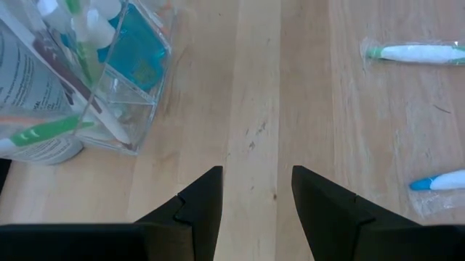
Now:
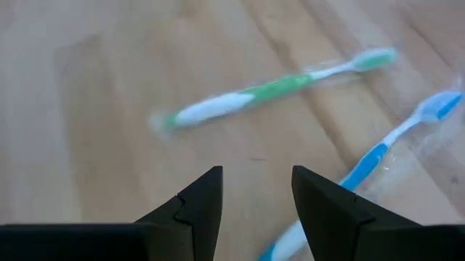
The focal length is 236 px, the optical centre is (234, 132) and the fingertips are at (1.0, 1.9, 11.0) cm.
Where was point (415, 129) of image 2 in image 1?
out of view
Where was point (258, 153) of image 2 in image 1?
[444, 104]
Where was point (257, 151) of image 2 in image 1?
[446, 103]
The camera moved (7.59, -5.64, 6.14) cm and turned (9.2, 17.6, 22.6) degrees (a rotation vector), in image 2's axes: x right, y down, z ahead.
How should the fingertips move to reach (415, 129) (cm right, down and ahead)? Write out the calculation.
Same point in image 1: out of view, so can't triangulate
Depth ~ 17.2 cm
Right of the camera ~ 13.4 cm
Down from the camera ~ -0.3 cm
Offset = (right, down, depth) - fingertips = (13.4, -0.3, 17.2) - (1.0, 1.9, 11.0) = (12.4, -2.2, 6.2) cm
Is that point where the fingertips would close? no
